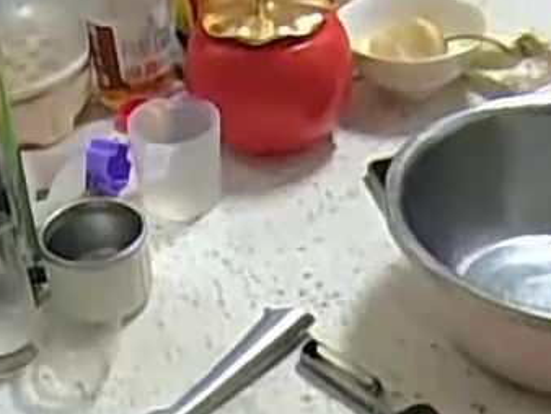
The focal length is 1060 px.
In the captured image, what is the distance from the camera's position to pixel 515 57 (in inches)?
34.25

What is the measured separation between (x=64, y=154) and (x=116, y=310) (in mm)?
191

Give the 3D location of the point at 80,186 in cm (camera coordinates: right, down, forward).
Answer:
(-14.3, -1.4, 77.5)

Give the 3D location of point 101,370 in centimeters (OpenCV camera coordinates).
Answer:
(-10.6, 10.0, 65.2)

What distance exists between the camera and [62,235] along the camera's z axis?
2.269 ft

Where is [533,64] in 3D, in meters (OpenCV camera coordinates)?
(0.211, -0.118, 0.893)

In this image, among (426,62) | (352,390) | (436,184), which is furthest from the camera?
(426,62)

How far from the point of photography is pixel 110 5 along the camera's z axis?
2.929 ft

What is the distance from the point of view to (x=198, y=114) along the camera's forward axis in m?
0.777

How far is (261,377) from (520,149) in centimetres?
23.5

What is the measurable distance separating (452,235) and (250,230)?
0.456ft

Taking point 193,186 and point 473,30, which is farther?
point 473,30

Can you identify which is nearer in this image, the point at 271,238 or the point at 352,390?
the point at 352,390

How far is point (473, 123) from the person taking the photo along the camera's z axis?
71.4 cm

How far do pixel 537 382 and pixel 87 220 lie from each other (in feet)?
0.959

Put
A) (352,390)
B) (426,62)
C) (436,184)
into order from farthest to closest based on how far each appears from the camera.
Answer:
(426,62), (436,184), (352,390)

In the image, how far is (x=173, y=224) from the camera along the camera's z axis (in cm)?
77.4

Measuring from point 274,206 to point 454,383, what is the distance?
0.212 m

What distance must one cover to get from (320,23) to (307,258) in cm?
18.0

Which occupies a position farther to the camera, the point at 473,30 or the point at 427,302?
the point at 473,30

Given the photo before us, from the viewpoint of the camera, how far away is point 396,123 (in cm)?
91.4

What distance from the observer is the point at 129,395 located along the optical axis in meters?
0.643

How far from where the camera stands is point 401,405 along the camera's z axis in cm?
62.4
